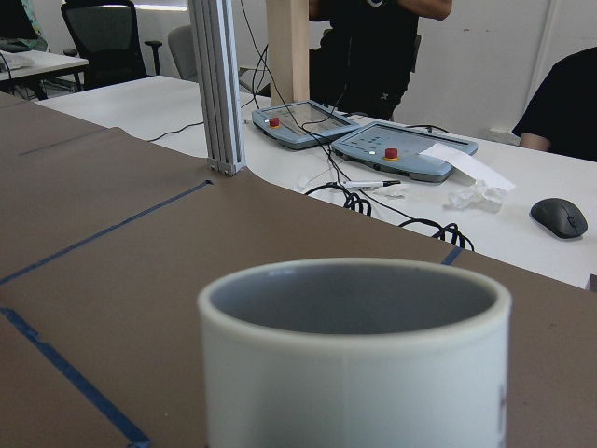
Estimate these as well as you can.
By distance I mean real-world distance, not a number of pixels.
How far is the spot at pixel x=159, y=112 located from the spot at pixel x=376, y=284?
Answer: About 140.5 cm, straight-line.
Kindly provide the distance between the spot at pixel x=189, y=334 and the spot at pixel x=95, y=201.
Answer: It's about 35.3 cm.
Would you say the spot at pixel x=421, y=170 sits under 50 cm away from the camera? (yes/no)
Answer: No.
